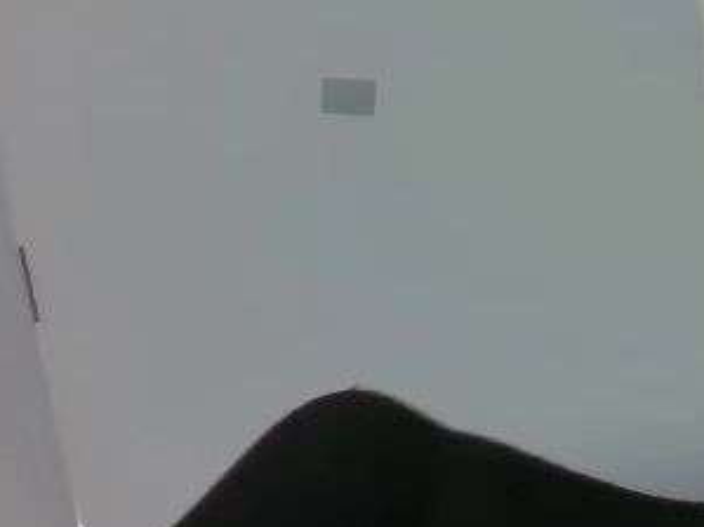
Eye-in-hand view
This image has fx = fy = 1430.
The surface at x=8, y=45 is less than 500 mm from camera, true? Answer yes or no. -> No.
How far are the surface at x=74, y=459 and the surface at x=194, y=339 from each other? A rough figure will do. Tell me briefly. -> The distance is about 104 mm.
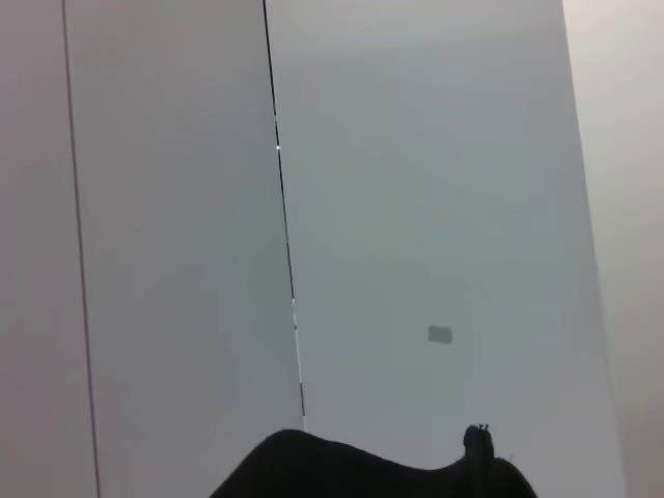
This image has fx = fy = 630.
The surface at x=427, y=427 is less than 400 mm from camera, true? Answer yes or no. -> No.
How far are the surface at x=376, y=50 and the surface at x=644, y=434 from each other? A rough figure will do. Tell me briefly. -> The distance is about 1416 mm.
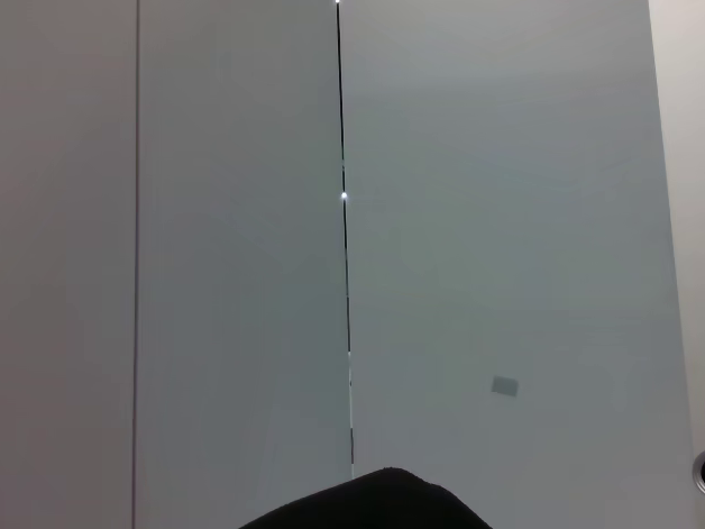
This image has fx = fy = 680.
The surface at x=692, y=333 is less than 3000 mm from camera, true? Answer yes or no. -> Yes.
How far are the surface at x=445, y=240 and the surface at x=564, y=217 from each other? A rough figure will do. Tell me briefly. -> The distance is about 153 mm.
